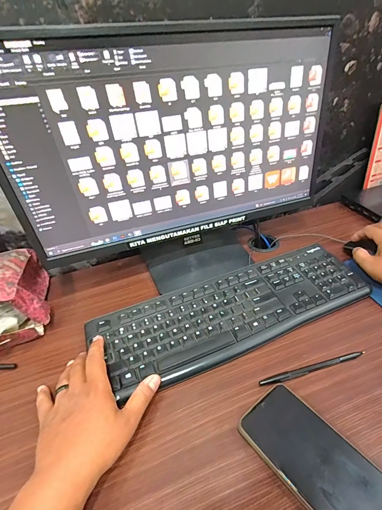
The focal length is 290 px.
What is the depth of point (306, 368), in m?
0.383
